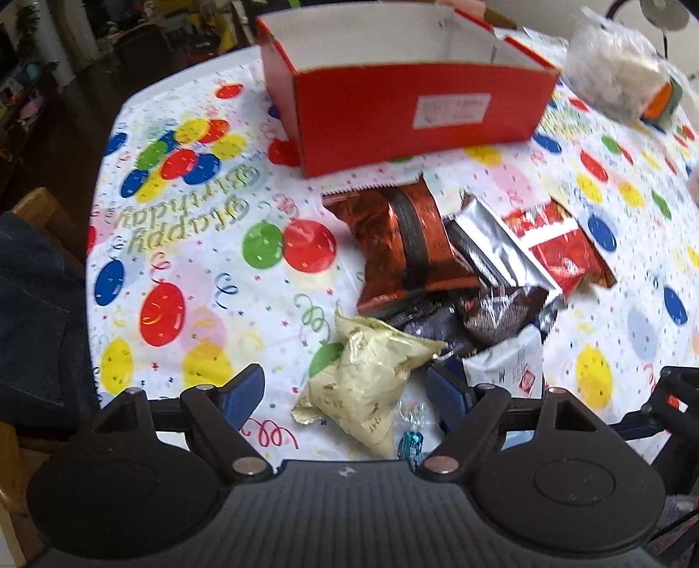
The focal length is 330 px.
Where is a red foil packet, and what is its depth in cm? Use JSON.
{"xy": [563, 254], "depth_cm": 21.3}
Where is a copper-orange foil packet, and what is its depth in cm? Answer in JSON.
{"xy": [406, 245], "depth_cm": 19.4}
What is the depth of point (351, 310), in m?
0.225
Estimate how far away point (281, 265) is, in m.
0.241
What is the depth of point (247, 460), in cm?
6.2
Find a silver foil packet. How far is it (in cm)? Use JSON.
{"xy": [493, 245], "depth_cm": 21.7}
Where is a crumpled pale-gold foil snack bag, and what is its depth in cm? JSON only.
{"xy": [366, 385], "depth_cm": 15.8}
